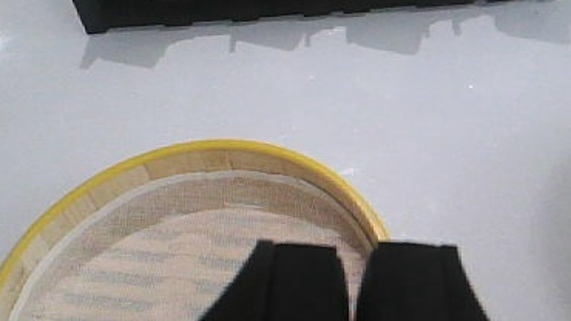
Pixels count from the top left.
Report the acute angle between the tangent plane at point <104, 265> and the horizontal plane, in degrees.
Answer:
3 degrees
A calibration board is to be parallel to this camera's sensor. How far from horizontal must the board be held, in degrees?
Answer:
40 degrees
